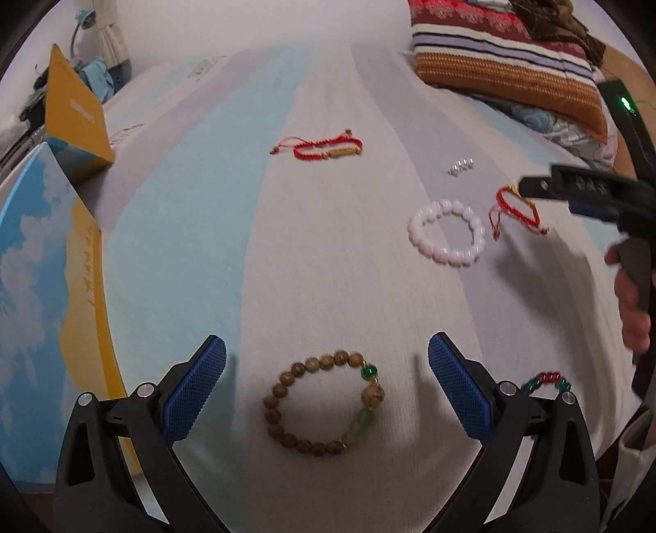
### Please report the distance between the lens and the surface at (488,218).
Around 19.9 centimeters.

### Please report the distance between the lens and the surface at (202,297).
Around 14.8 centimeters.

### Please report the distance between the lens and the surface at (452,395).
Around 8.1 centimeters.

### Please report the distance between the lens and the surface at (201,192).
Around 20.4 centimeters.

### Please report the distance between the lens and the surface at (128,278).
Around 15.2 centimeters.

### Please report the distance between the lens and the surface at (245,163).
Around 23.0 centimeters.

